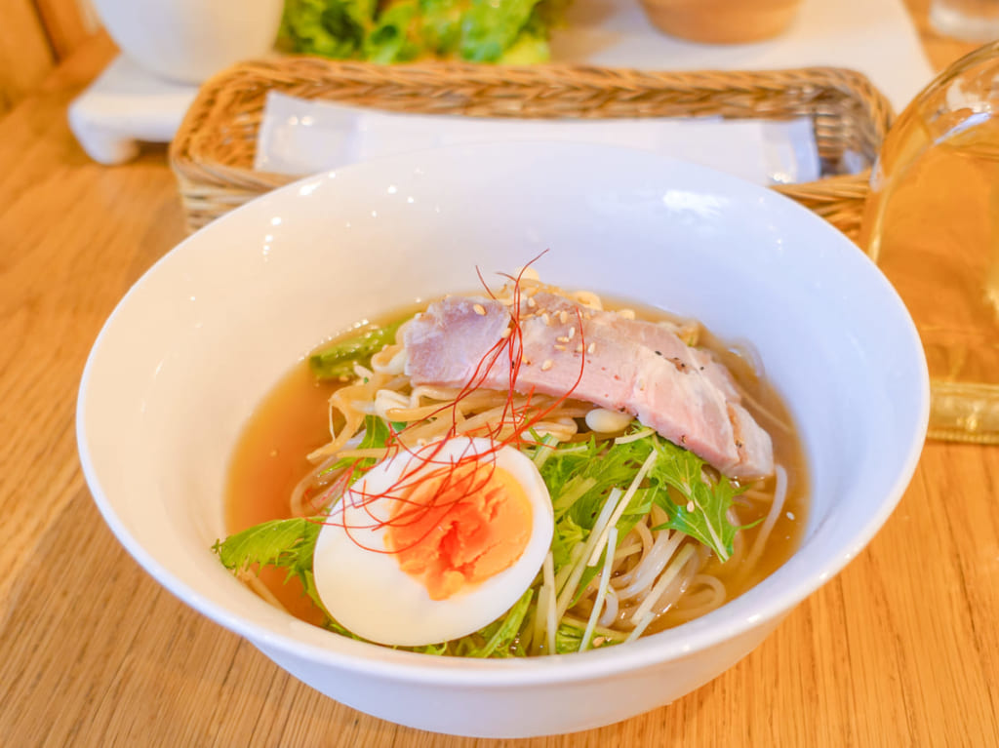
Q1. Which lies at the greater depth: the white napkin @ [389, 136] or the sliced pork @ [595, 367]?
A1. The white napkin.

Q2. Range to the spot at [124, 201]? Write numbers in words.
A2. Thirty-seven centimetres.

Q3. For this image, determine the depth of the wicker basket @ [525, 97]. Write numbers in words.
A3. Thirty-six centimetres.

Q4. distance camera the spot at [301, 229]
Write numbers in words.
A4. Twenty-six centimetres.

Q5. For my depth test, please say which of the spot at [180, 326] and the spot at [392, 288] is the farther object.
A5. The spot at [392, 288].

